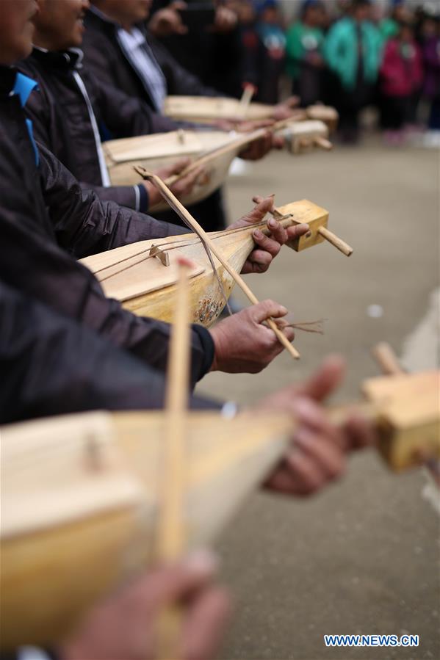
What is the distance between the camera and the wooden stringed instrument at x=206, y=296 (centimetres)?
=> 184.6
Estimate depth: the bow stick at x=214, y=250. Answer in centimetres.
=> 183.4
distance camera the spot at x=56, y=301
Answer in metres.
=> 1.520
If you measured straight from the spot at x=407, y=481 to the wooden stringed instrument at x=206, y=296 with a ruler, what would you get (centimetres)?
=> 97.0
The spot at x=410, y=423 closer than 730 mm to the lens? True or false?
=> False
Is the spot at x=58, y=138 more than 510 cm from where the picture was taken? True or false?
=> False
